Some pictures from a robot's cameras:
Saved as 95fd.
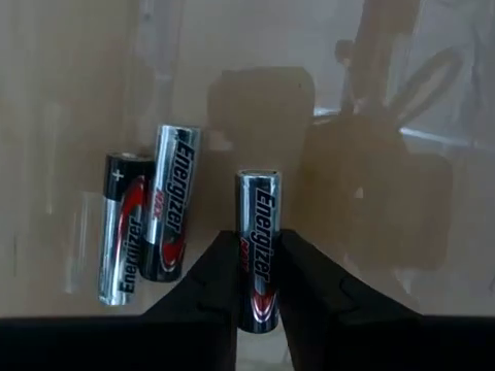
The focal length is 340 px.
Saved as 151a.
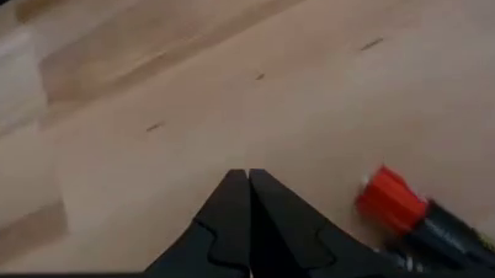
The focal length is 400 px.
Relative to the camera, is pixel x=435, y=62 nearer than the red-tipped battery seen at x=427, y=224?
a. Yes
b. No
b.

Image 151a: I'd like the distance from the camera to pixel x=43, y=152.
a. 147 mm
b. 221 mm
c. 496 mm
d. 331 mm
a.

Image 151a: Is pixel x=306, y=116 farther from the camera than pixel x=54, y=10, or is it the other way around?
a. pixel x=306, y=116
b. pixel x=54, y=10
b.

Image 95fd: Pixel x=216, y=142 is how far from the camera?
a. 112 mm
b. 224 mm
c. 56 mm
a.

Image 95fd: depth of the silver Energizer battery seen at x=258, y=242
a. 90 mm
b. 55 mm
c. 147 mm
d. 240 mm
a.

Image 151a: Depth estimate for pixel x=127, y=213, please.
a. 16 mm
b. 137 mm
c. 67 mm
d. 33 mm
b.

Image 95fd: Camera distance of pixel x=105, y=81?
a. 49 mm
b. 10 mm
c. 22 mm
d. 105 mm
d.

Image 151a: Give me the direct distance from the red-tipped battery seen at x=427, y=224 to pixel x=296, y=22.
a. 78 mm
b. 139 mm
a.

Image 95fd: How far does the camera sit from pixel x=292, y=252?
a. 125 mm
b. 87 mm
b.

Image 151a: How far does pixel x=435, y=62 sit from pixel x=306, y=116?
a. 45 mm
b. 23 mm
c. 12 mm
a.

